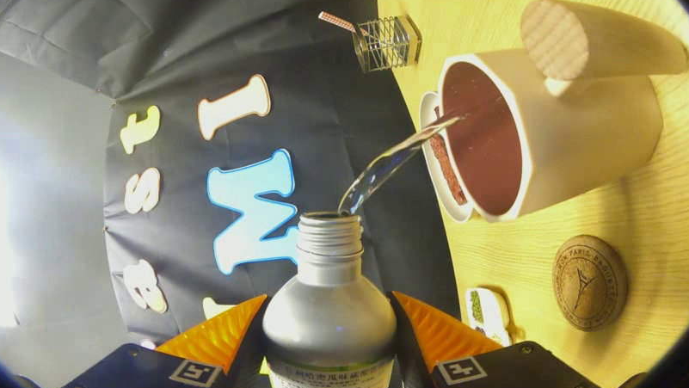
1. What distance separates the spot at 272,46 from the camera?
78.0 cm.
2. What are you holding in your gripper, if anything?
I'm holding a silver metallic bottle with an open, threaded neck.
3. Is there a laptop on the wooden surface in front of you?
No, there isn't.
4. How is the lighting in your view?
The scene is well lit overall, with a bright glare at the left edge.
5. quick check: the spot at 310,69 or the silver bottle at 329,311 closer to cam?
Looks like the silver bottle at 329,311.
